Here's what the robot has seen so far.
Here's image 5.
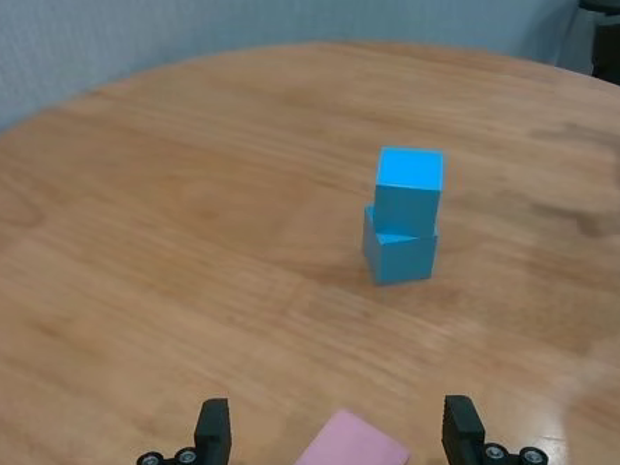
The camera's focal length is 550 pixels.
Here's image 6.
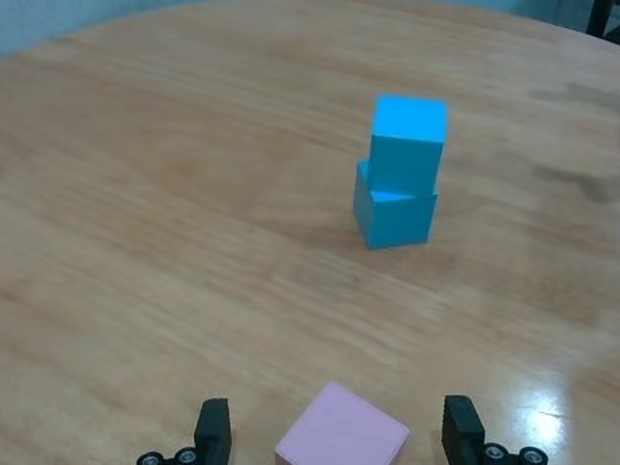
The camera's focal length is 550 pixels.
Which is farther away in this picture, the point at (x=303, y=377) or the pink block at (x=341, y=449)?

point at (x=303, y=377)

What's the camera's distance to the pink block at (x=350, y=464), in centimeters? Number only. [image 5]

18.2

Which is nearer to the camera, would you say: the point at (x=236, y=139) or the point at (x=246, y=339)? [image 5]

point at (x=246, y=339)

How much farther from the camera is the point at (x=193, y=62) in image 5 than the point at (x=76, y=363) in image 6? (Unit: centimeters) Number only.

27.7

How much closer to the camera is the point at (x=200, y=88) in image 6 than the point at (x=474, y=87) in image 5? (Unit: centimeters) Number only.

7.4

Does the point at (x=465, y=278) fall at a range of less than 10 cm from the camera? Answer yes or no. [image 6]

No.

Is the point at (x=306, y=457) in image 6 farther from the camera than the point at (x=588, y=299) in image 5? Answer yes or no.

No.

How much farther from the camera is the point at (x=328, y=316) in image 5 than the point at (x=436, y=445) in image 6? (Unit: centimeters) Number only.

7.8

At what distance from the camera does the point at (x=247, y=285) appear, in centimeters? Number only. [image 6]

24.5

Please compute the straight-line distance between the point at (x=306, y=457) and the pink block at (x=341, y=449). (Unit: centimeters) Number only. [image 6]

1.1

